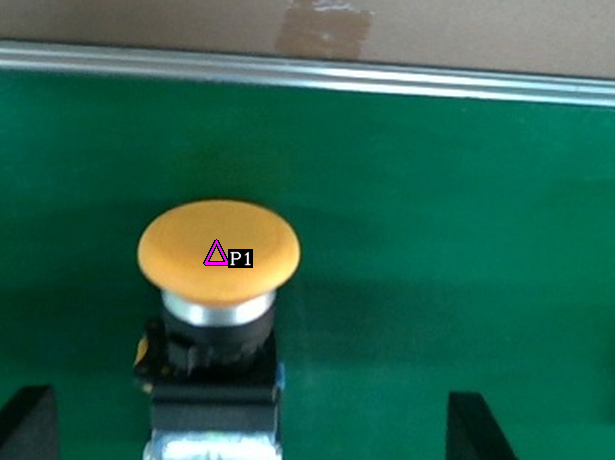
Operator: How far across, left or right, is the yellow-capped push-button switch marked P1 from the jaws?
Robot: It's 0.4 inches to the left.
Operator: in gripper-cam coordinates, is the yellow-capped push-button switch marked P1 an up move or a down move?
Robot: Head up to aim at the yellow-capped push-button switch marked P1.
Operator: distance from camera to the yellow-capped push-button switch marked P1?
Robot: It's 6.2 inches away.
